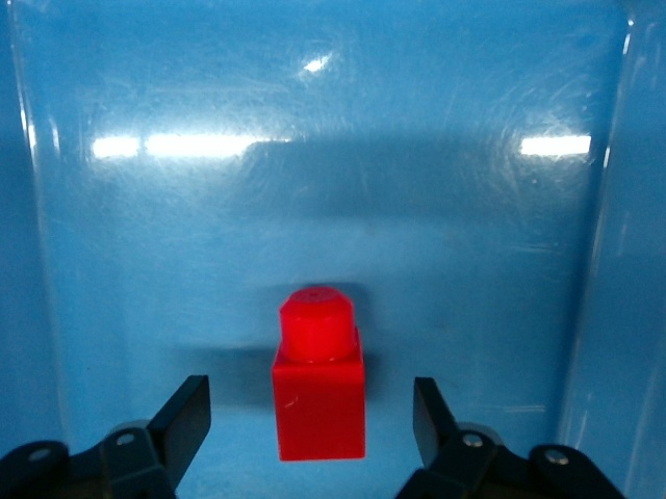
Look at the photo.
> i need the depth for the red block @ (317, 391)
13.6 cm
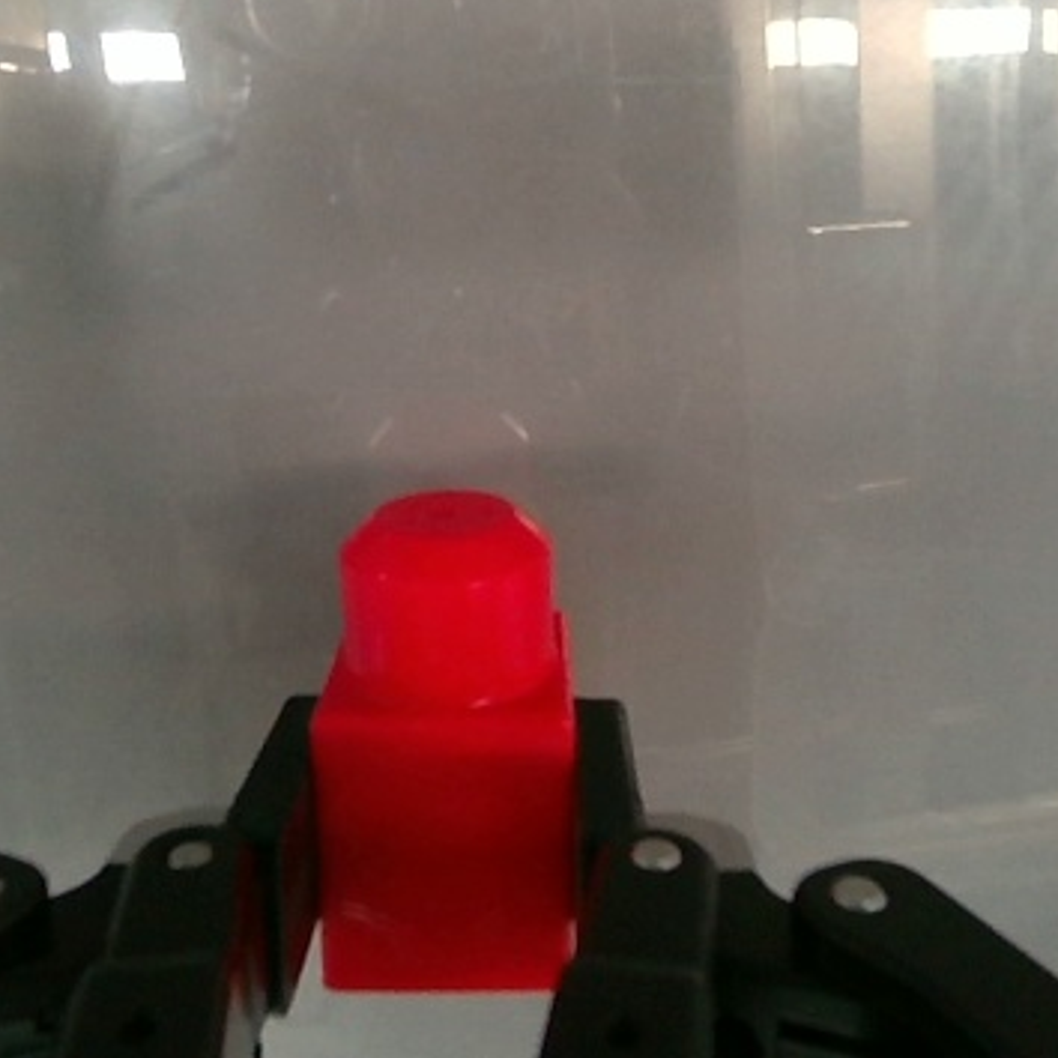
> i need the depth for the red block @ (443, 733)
13.3 cm
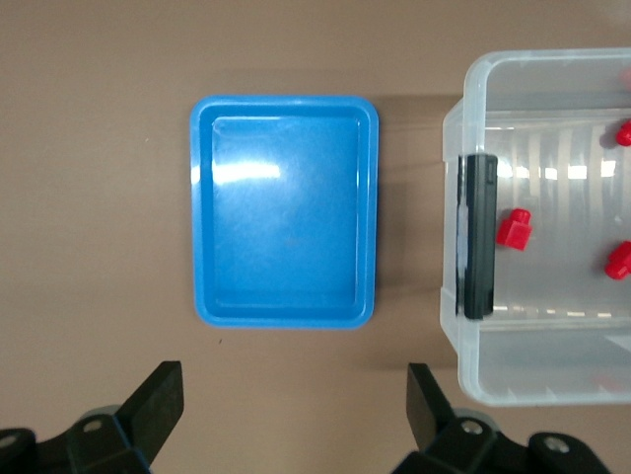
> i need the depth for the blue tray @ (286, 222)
57.5 cm
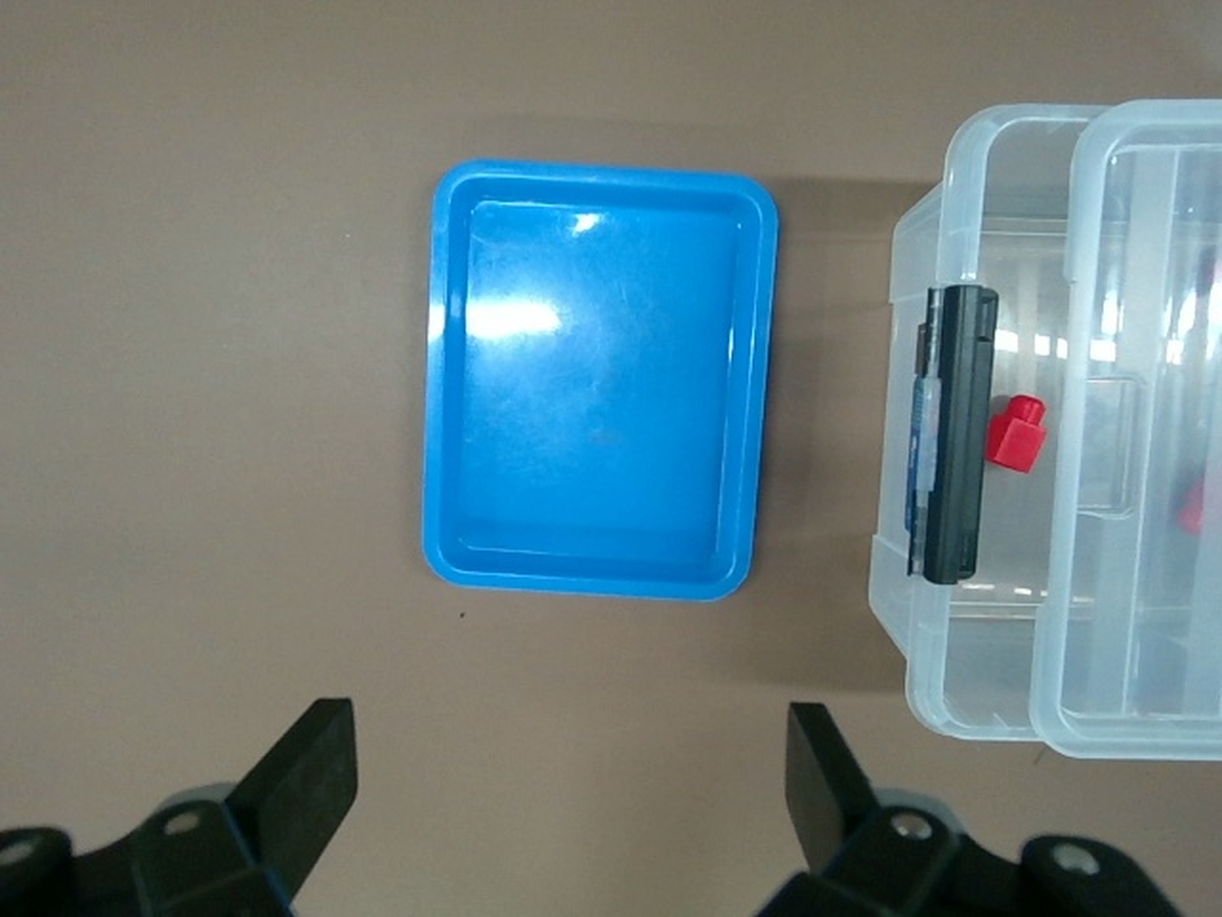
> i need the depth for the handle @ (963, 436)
43.1 cm
